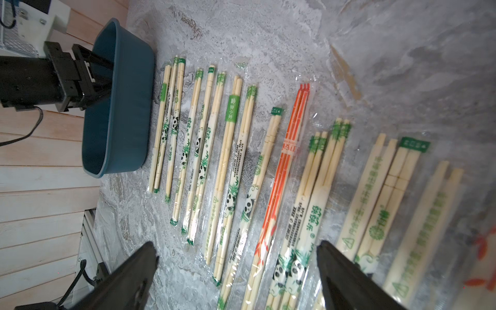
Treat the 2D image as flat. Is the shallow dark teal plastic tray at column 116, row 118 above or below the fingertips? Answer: above
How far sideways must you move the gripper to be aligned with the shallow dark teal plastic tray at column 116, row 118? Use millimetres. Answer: left by 187 millimetres
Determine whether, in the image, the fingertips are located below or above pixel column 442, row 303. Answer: above
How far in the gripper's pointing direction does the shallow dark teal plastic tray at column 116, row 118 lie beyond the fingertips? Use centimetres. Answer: approx. 19 centimetres
